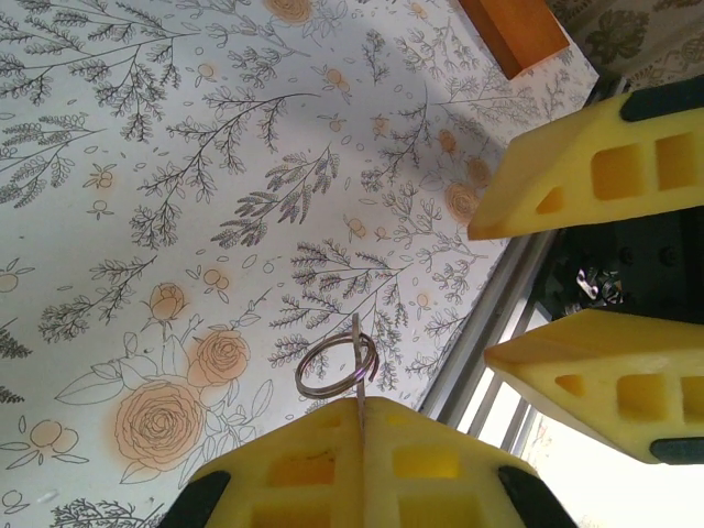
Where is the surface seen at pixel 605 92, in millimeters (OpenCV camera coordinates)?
(330, -227, 559)

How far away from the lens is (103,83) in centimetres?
22.9

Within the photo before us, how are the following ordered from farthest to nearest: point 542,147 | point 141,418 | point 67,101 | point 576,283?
1. point 576,283
2. point 67,101
3. point 141,418
4. point 542,147

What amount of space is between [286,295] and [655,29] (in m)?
0.580

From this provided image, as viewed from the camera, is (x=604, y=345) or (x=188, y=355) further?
(x=188, y=355)

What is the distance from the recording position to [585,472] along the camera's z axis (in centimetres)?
33.2

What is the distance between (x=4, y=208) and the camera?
192 millimetres

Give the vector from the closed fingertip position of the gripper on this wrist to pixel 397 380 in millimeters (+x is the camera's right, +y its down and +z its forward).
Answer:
(25, 38, 176)

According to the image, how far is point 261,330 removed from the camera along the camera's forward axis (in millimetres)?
235

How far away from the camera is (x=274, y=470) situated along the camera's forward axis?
0.229ft

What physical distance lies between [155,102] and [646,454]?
266mm

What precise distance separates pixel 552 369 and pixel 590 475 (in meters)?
0.312

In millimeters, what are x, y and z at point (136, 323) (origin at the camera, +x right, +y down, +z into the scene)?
(-106, 29, 206)

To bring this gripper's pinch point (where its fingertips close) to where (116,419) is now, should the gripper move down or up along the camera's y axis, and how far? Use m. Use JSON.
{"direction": "down", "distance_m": 0.035}

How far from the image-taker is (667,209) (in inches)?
3.46

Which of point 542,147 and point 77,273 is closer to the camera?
point 542,147

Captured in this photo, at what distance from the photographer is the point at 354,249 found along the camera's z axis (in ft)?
0.921

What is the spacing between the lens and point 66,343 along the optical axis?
189 millimetres

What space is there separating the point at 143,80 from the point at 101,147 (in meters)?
0.050

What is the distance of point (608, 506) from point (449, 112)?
344 millimetres

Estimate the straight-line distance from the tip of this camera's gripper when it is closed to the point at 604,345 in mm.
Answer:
59

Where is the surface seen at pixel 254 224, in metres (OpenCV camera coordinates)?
(-0.059, -0.023, 0.250)

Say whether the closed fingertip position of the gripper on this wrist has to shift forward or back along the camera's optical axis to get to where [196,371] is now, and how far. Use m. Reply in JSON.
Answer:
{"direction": "forward", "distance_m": 0.119}

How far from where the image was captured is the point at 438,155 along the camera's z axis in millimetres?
346

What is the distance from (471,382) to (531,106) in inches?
11.79

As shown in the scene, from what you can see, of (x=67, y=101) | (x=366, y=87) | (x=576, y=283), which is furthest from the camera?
(x=576, y=283)
